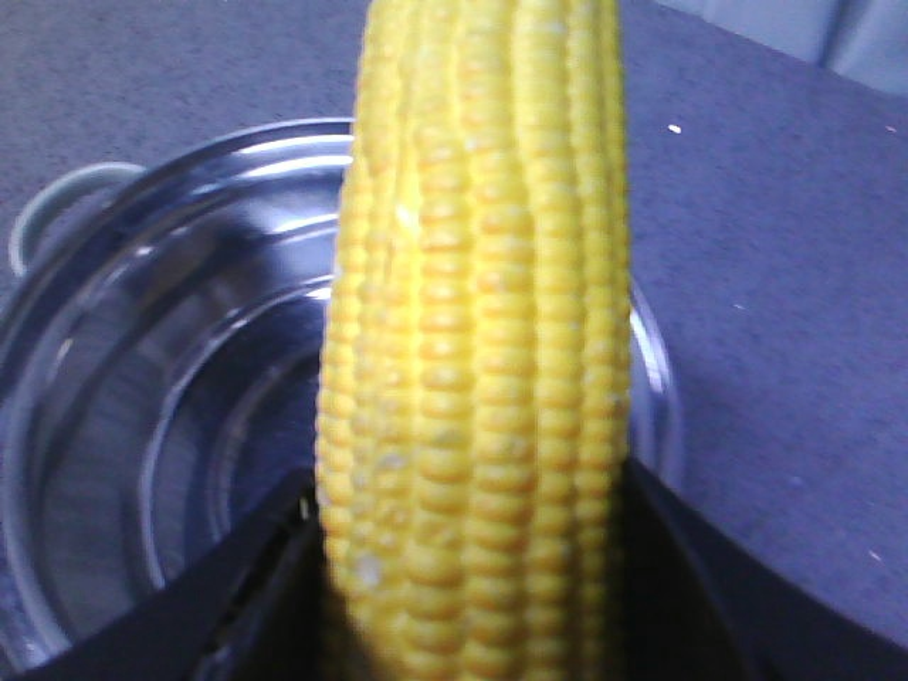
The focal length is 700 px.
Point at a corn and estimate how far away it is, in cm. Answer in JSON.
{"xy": [471, 446], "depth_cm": 8.1}
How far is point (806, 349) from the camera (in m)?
0.376
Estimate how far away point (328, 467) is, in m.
0.091
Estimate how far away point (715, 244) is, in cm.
41.0
